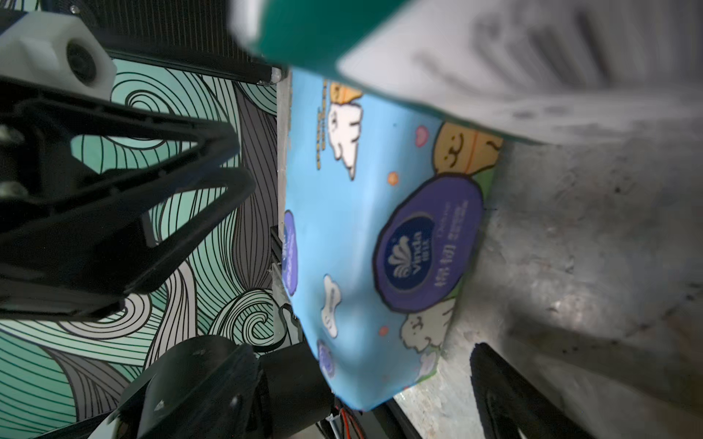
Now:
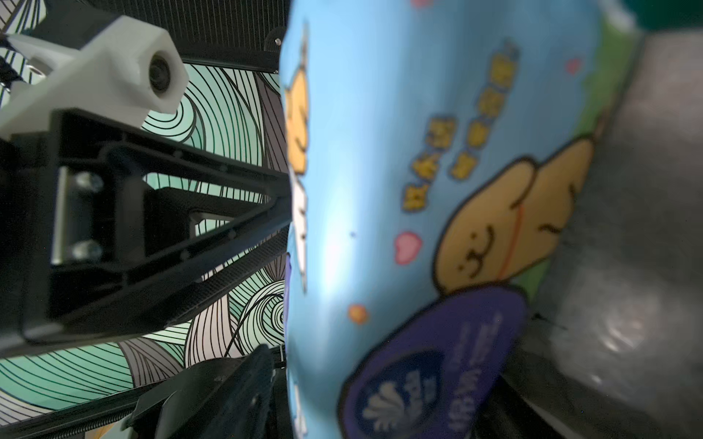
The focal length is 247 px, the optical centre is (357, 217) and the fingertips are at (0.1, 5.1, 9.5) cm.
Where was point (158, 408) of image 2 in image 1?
[142, 395]
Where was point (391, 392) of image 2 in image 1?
[405, 245]
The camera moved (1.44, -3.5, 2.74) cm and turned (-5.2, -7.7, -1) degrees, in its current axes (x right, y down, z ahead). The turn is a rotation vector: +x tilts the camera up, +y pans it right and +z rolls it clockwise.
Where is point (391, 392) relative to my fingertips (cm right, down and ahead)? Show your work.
In image 1: (405, 245)
Lens distortion: small
Corrected for the turn = (405, 245) rotated by (5.2, 7.7, 1) degrees = (440, 224)
Parallax in y = 224 - 392 = -168 px
Pixels from centre = 224 - 217 = 7 px
Depth = (focal length * move down - pixels from centre * move ahead) / parallax = (247 * (-3.5) - 7 * 2.74) / (-168) = (-864.5 - 19.18) / (-168) = -883.68 / (-168) = 5.3 cm
Right of the camera ~ 0.7 cm
Down from the camera ~ 3.5 cm
From the fingertips = (right, down, depth) - fingertips = (0.7, 3.5, 5.3) - (0.1, 5.1, 9.5) = (0.6, -1.6, -4.2) cm
If I closed now, would that point be between the fingertips? no
